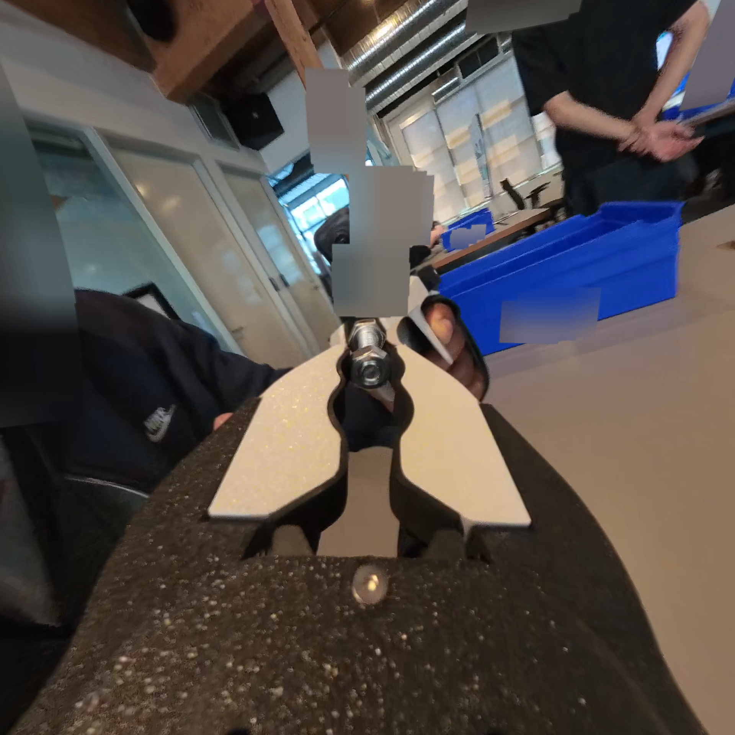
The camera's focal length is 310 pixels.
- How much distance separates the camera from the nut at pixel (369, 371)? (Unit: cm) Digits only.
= 12.4
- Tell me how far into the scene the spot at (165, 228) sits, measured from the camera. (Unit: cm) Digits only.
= 233.5
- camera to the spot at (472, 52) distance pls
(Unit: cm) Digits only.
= 482.2
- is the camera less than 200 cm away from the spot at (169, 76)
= nope
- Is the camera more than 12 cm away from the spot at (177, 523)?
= nope
